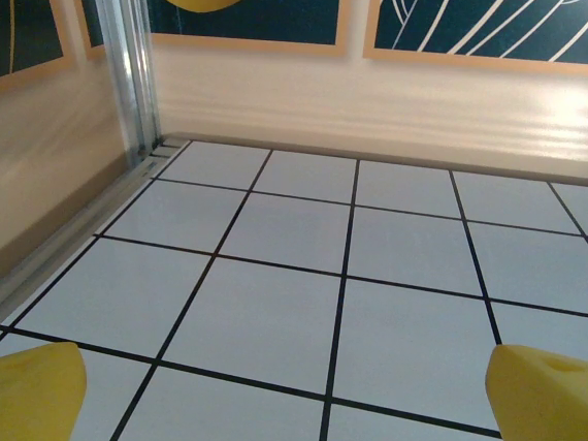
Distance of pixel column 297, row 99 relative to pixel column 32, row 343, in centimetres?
Roughly 36.0 cm
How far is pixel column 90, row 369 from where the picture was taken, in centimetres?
Roughly 22.6 cm
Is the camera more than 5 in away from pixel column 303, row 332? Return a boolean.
True
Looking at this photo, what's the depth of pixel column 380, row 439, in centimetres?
Roughly 20.3 cm
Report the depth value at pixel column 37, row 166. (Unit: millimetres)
Roughly 369 mm
